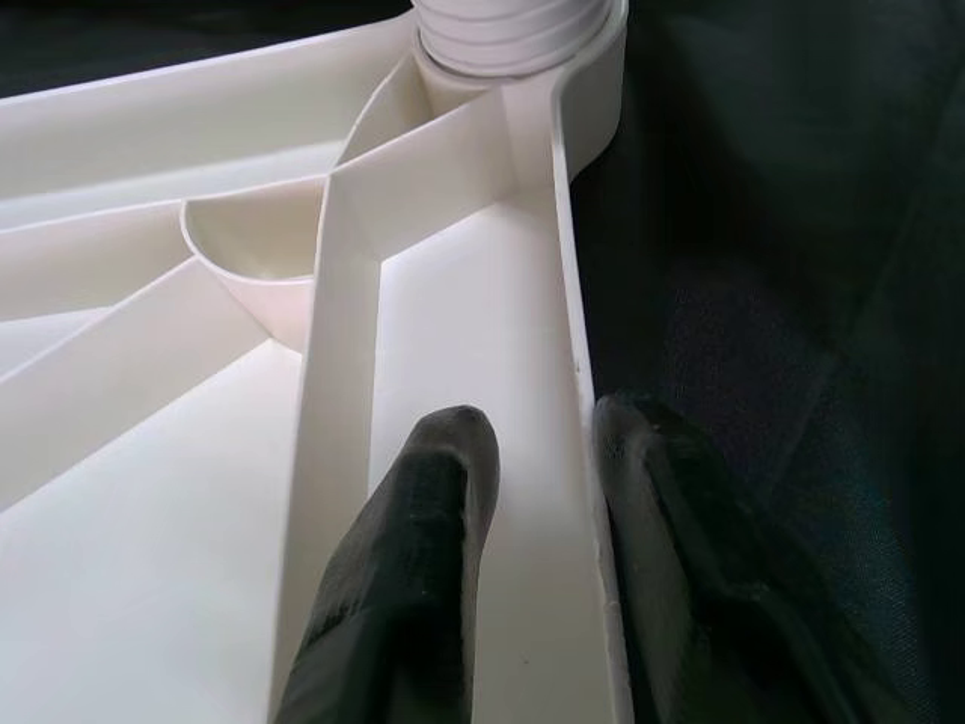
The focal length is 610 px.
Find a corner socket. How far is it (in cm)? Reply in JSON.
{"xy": [513, 30], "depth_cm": 14.3}
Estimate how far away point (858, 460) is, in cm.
12.1
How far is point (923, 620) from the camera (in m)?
0.105
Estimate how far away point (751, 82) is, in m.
0.179
